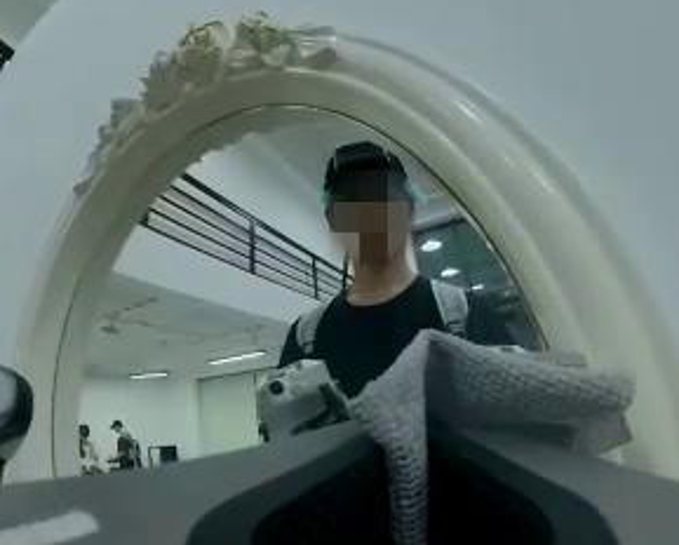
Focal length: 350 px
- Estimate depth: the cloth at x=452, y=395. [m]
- 0.097 metres.
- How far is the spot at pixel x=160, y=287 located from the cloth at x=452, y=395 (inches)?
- 133.0 inches.
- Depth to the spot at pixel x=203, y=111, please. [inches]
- 11.7 inches.
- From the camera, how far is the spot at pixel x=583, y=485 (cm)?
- 5.9 centimetres.
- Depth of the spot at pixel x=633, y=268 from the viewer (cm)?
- 11.1 centimetres.
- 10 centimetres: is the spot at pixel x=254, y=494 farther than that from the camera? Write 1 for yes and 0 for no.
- 0
